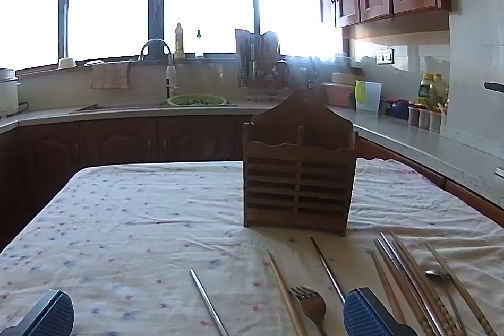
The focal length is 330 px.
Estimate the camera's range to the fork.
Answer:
27.6 centimeters
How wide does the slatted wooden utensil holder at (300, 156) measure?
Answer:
14.2 centimeters
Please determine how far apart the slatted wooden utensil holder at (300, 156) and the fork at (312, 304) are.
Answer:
18.8 centimeters
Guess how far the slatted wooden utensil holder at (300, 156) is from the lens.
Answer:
39.0 centimeters
